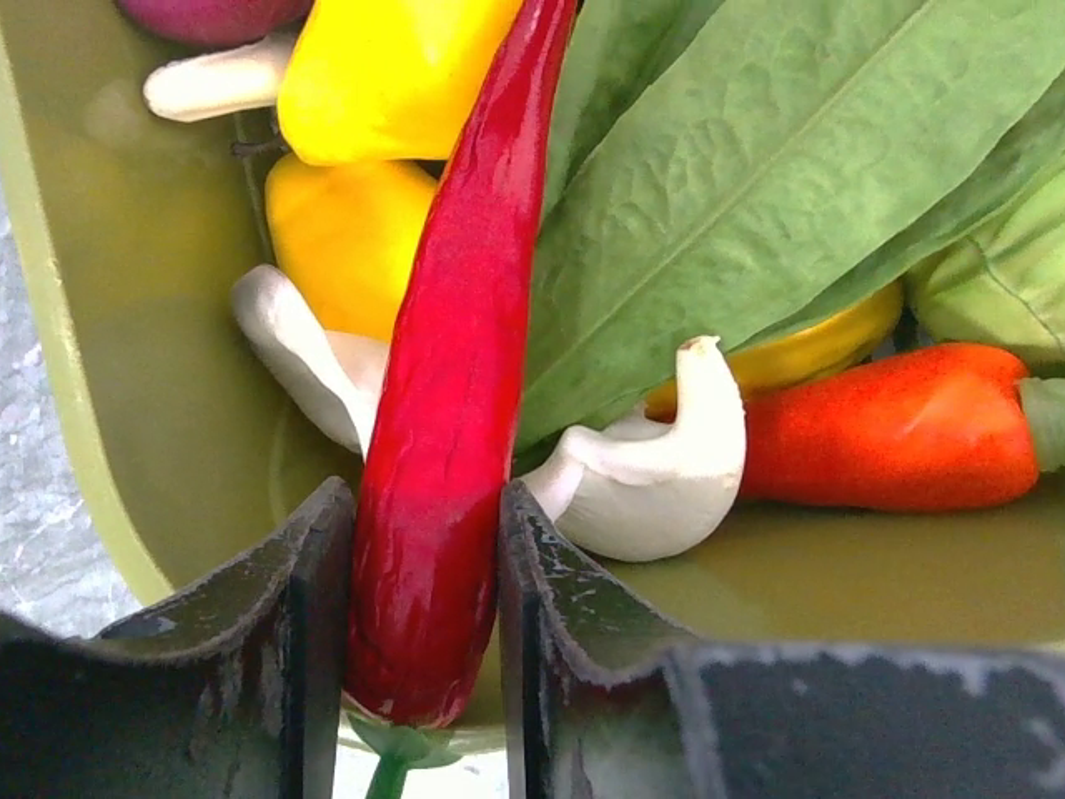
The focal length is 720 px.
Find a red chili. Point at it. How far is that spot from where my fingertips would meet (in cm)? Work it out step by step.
Where the fingertips would meet: at (429, 488), depth ~ 14.9 cm
Red chili: at (448, 408), depth ~ 12.4 cm
Forward = object depth - fingertip depth = 12.4 - 14.9 = -2.5 cm
Right of the fingertips ~ 0.4 cm
Down from the fingertips ~ -1.7 cm
Straight-line distance = sqrt(forward**2 + right**2 + down**2) = sqrt((-2.5)**2 + 0.4**2 + (-1.7)**2) = 3.0 cm
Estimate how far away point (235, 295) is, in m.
0.191
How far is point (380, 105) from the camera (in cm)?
18.3
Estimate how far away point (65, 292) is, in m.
0.138
